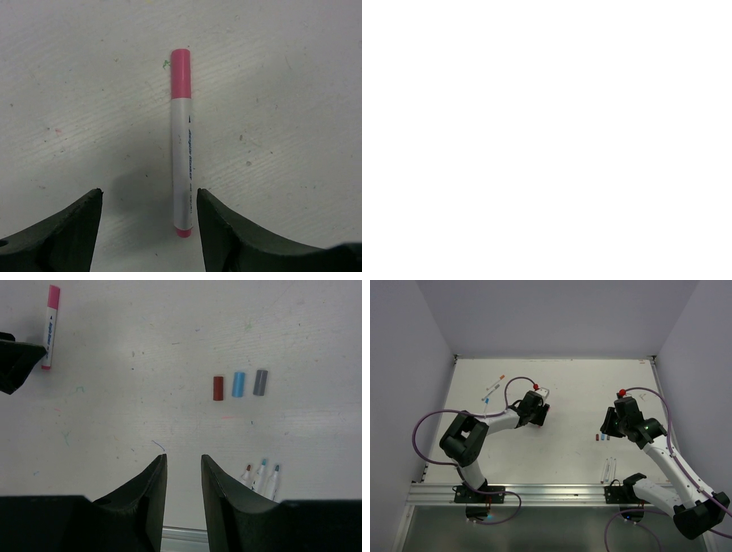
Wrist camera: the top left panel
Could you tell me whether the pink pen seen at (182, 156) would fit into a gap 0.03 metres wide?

Yes.

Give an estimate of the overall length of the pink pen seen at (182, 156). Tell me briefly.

0.124 metres or so.

